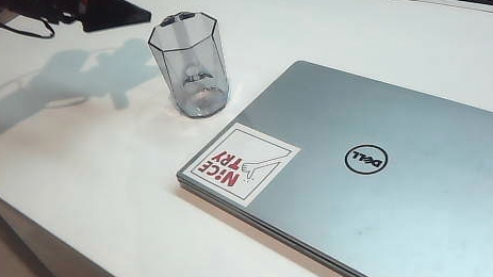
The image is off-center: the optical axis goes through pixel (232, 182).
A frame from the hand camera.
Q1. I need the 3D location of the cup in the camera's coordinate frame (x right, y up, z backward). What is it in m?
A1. -0.056, 0.164, -0.578

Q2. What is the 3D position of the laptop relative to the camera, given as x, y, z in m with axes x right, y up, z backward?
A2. 0.172, -0.013, -0.426

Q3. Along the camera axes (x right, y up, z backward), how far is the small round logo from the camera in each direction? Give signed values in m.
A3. 0.129, 0.022, -0.471

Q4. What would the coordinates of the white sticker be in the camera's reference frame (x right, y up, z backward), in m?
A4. 0.005, 0.015, -0.501

